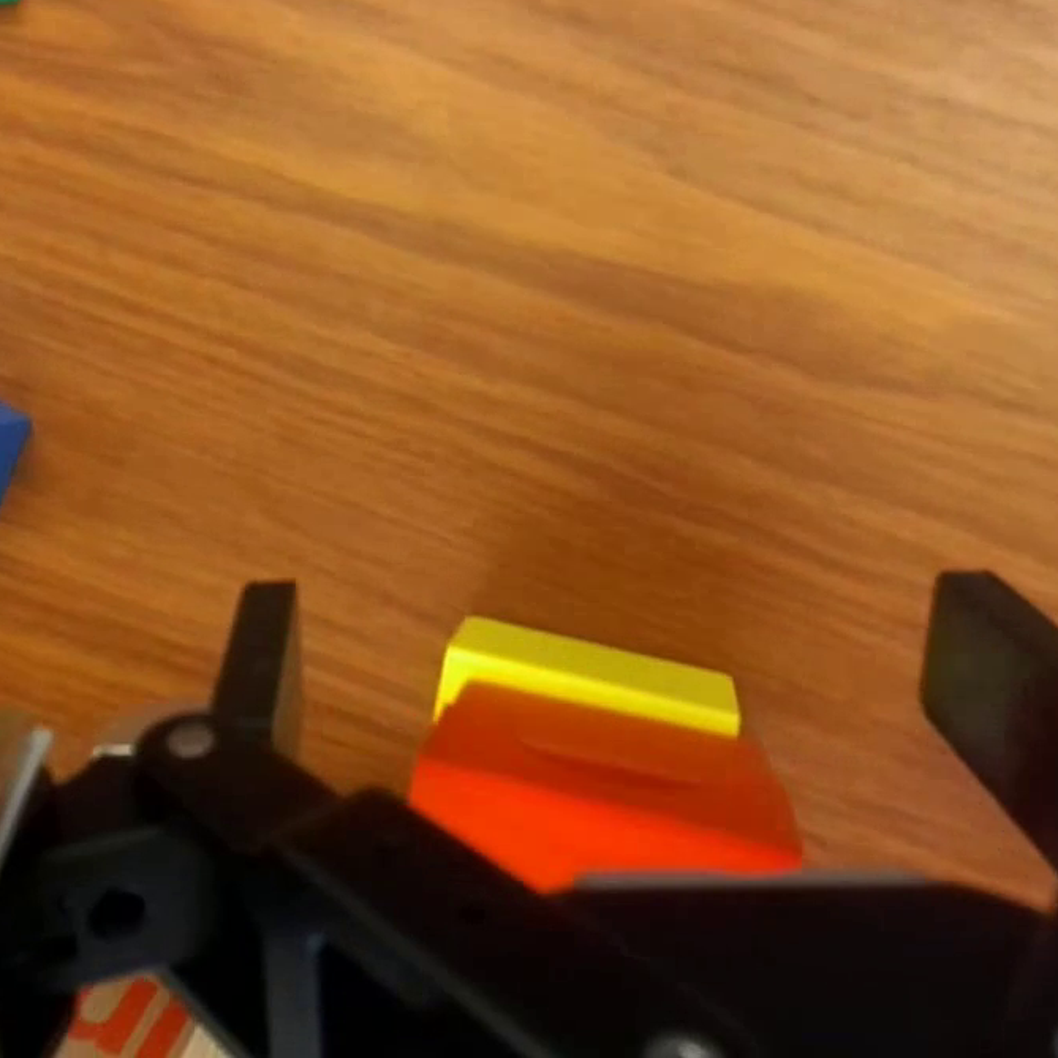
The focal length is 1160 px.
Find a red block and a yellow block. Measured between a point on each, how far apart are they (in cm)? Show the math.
Red block: pixel (581, 791), depth ≈ 17.9 cm
Yellow block: pixel (581, 672), depth ≈ 23.9 cm
Difference across the image ≈ 1.2 cm
Depth difference = 23.9 - 17.9 = 6.0 cm
Straight-line distance = √(difference across the image² + depth difference²) = √(1.2² + 6.0²) = 6.1 cm
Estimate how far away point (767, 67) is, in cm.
24.1
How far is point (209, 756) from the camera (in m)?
0.110
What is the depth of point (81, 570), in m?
0.288
